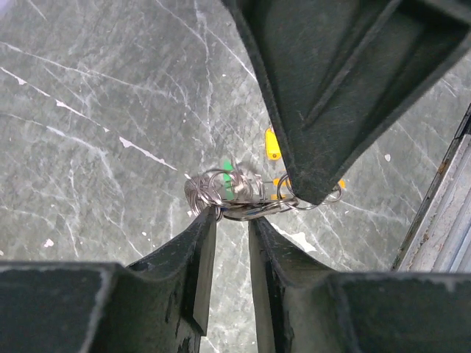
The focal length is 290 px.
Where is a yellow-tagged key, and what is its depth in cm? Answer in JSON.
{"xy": [274, 154], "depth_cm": 42.1}
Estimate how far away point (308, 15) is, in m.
0.085
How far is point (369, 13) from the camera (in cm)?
8.1
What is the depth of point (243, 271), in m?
0.400
